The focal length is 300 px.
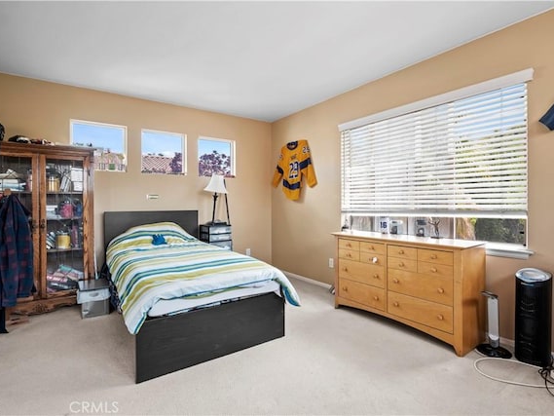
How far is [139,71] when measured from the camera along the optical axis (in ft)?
10.8

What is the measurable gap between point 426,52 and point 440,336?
2.62m

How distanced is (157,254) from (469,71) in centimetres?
349

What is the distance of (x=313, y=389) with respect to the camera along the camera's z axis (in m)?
1.94

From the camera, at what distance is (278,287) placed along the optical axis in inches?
105

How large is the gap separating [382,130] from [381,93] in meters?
0.43

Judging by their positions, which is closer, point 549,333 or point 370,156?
point 549,333

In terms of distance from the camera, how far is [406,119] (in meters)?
3.27

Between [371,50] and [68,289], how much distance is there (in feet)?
13.6

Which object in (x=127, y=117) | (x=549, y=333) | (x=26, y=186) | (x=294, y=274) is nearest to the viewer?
(x=549, y=333)

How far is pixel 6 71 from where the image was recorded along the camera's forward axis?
10.7 ft

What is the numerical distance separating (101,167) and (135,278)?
222cm

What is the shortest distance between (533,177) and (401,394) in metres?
1.95

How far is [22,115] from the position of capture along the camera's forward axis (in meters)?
3.41

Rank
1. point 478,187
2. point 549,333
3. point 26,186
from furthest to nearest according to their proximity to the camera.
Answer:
point 26,186, point 478,187, point 549,333

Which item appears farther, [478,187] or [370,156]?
[370,156]

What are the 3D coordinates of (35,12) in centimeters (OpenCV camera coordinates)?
(-186, -151, 226)

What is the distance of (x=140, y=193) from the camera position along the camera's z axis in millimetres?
4142

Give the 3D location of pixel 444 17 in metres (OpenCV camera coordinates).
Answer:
(1.32, -1.51, 2.36)

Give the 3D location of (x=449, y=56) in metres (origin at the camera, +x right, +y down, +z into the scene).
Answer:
(1.66, -1.46, 2.88)

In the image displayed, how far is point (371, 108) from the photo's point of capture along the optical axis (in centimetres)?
362

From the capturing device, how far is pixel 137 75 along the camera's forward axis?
11.1 feet

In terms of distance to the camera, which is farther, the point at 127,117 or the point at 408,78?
the point at 127,117
